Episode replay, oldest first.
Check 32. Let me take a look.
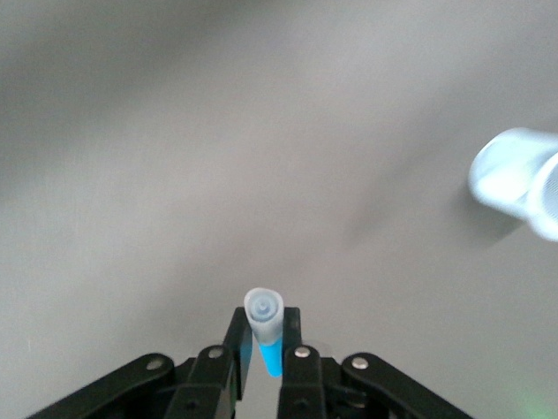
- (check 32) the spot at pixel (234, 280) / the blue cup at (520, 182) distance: 307 millimetres
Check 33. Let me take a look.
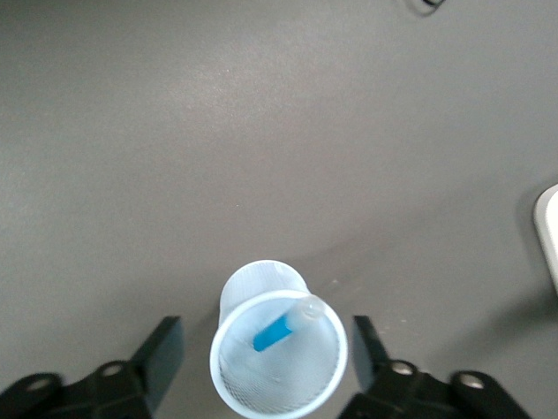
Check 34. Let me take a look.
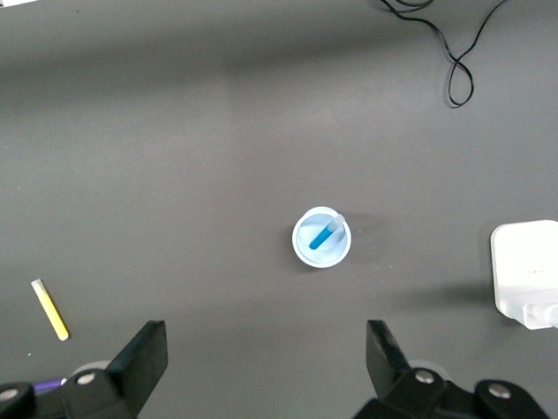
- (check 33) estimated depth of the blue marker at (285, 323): 262 millimetres
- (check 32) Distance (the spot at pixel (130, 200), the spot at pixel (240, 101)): 152 millimetres
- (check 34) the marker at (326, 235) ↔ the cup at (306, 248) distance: 43 millimetres
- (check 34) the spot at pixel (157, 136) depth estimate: 639 millimetres
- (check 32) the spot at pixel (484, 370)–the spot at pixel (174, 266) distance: 438 millimetres
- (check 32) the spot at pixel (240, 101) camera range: 337 millimetres
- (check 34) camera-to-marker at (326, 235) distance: 609 millimetres
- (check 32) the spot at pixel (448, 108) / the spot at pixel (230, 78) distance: 228 millimetres
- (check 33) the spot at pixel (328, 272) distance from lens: 321 millimetres
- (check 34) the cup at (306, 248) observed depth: 605 millimetres
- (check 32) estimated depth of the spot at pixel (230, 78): 330 millimetres
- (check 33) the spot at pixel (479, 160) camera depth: 345 millimetres
